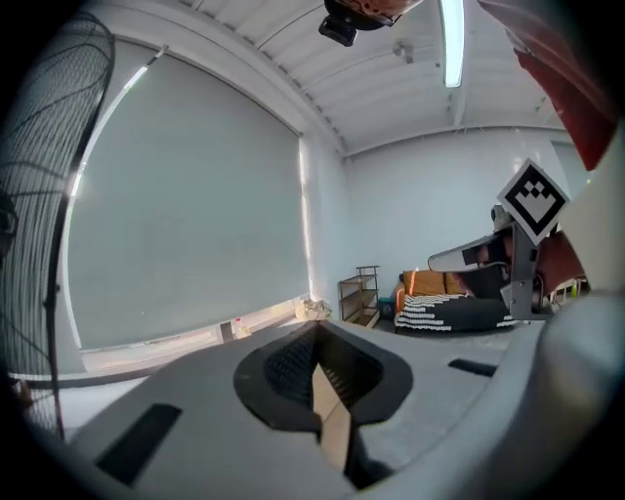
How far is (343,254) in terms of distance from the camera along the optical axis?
6.247 ft

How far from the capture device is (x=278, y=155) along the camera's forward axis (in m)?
1.348

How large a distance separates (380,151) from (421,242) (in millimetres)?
1677

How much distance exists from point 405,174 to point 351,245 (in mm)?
1454

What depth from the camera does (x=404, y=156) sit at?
194.3cm

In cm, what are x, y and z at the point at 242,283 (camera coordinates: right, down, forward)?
(-48.3, 23.6, 92.2)

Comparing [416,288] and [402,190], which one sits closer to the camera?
[416,288]

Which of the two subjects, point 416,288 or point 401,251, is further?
point 401,251

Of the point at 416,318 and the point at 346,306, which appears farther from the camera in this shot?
the point at 346,306

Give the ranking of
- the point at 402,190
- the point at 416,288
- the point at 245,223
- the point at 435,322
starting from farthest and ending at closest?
the point at 402,190 → the point at 416,288 → the point at 435,322 → the point at 245,223

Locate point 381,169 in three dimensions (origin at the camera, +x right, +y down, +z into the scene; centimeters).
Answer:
(112.4, -133.3, 216.6)

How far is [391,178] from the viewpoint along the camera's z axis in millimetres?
2086

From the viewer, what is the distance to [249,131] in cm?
103.8

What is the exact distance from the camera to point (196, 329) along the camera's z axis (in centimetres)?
62.4

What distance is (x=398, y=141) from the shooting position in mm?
1967

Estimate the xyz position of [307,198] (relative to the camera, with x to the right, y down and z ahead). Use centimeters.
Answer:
(-8.1, -57.3, 162.4)

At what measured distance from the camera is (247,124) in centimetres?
101.6

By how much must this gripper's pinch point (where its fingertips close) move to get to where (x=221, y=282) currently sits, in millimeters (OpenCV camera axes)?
(-576, 154, 690)

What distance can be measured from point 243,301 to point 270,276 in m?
0.297

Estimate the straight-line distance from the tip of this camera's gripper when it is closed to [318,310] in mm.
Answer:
1297

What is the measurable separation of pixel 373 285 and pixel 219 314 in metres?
2.035

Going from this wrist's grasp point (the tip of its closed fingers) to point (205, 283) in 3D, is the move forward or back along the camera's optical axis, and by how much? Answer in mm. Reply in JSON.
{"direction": "forward", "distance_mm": 607}

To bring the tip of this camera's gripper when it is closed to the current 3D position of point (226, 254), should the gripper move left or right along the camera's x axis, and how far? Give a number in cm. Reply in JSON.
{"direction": "left", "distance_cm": 56.4}

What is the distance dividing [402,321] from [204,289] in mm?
1805

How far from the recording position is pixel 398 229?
2.042 meters

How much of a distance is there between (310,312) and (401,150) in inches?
108.24

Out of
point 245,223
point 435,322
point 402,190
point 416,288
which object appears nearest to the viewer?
point 245,223
